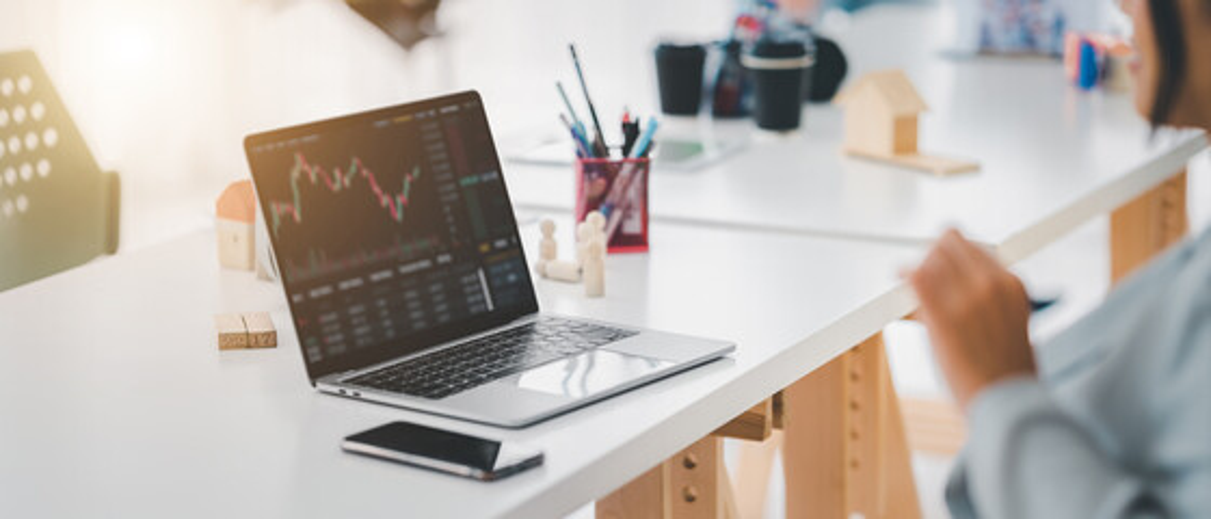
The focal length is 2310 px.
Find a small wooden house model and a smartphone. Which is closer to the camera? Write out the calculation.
Small wooden house model: pixel (889, 124), depth ≈ 230.4 cm
Smartphone: pixel (444, 450), depth ≈ 146.8 cm
Depths: 146.8 < 230.4
Answer: smartphone
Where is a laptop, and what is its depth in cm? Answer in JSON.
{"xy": [431, 273], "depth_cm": 168.9}
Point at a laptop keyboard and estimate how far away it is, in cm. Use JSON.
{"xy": [489, 357], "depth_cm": 163.9}
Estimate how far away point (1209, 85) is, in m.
1.335
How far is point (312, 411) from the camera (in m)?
1.554
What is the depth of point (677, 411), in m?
1.541
